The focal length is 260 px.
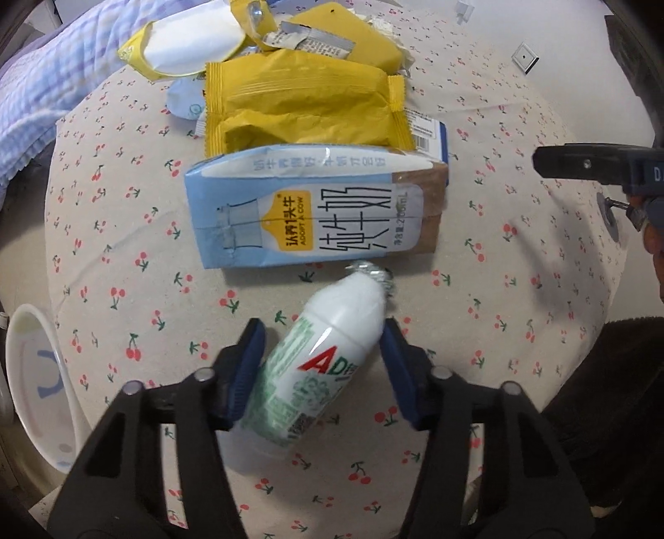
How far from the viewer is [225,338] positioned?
126 mm

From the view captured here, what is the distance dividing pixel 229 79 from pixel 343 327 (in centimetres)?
14.3

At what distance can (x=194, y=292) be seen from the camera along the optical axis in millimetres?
132

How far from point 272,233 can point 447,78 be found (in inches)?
10.89

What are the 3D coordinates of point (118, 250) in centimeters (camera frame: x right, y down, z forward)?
(-13.9, -0.7, 13.5)

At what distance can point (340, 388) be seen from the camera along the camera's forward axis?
0.098 m

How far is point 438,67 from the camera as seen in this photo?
0.219 m

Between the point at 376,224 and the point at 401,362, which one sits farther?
the point at 376,224

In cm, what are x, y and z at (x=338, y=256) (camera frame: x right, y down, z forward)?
(0.7, -0.2, 11.7)

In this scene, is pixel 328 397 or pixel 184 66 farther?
pixel 184 66

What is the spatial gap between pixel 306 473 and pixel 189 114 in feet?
0.837

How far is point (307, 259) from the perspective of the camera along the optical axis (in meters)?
0.117

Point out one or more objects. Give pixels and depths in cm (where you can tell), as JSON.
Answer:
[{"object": "white waste bin", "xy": [37, 390]}, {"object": "white AD bottle", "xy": [322, 365], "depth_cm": 9.2}, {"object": "cherry-print tablecloth", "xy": [519, 332], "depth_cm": 13.6}, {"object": "blue milk carton", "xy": [316, 212], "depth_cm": 10.9}, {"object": "yellow wrapper", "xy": [303, 104], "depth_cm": 11.7}]

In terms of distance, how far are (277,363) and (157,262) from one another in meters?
0.101

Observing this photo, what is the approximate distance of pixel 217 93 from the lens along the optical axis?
113 mm

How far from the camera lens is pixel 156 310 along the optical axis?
12.7 centimetres

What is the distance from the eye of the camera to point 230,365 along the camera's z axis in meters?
0.081
